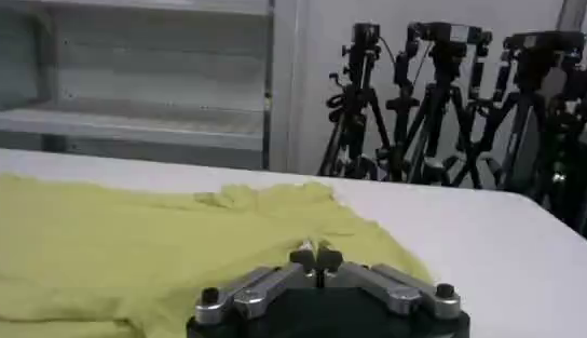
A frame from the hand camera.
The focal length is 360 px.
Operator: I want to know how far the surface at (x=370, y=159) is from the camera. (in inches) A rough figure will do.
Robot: 45 in
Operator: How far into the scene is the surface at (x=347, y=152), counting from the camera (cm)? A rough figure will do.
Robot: 106 cm
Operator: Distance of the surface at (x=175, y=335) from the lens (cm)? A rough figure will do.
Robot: 23 cm
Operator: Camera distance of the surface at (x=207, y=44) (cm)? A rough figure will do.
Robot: 135 cm
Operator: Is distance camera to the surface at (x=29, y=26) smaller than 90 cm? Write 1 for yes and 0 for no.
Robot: 0
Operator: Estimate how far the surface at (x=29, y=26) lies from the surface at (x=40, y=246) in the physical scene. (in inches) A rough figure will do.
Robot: 53 in
